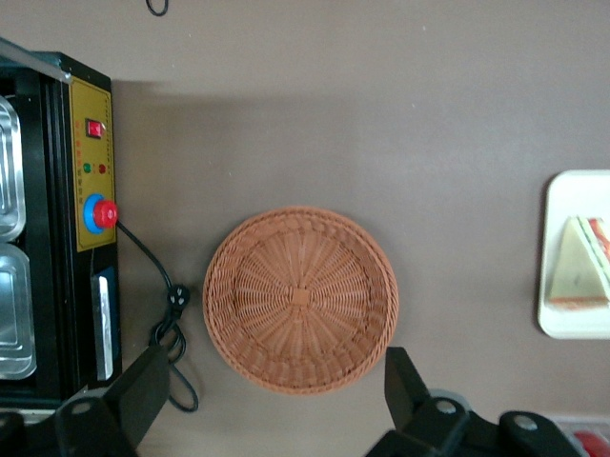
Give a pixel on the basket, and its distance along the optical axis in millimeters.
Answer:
[299,299], 590 millimeters

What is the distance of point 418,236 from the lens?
587 mm

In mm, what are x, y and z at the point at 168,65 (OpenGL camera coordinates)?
(-215, 260, -567)

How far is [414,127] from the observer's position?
22.26 inches

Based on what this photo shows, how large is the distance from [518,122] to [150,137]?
571 millimetres

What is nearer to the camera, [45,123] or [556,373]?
[45,123]

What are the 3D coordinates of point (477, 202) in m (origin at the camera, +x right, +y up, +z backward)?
(0.267, 0.049, -0.577)

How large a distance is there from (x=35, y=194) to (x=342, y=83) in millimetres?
446

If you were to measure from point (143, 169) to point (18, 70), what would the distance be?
7.63 inches

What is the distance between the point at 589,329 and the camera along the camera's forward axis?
0.593 metres

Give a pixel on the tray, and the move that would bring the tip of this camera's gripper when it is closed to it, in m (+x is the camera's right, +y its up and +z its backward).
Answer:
(571, 321), offset (0.438, -0.089, -0.429)

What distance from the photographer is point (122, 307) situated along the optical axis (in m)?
0.620

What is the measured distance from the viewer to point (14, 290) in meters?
0.494

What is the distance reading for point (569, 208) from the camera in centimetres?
57.1

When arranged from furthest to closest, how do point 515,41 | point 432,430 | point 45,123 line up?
1. point 515,41
2. point 45,123
3. point 432,430

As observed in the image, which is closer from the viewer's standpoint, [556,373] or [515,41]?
[515,41]

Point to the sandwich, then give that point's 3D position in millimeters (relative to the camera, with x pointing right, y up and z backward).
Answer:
(582, 275), at (436, -67, -581)

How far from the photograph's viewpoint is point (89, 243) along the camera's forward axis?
51.4 cm

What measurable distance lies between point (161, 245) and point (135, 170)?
126mm

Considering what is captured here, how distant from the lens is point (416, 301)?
1.973ft
